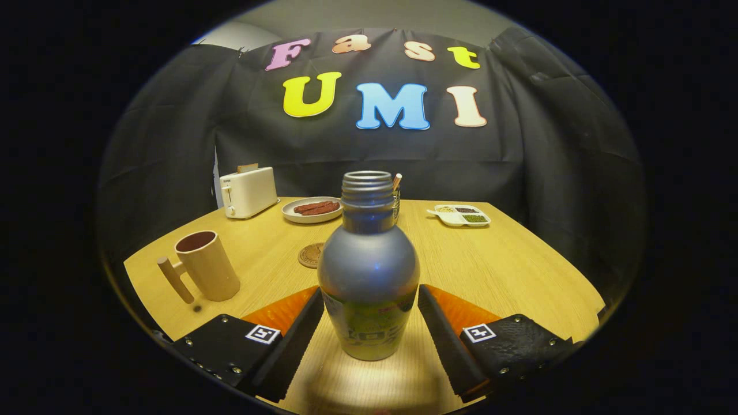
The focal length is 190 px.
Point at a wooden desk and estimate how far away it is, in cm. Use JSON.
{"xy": [507, 271], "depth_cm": 24.0}
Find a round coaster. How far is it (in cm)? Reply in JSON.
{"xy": [309, 255], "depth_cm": 30.9}
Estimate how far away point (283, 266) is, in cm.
27.7
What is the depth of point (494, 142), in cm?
62.0
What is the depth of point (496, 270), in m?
0.250
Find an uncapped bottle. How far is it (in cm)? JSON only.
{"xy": [369, 271], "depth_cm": 8.8}
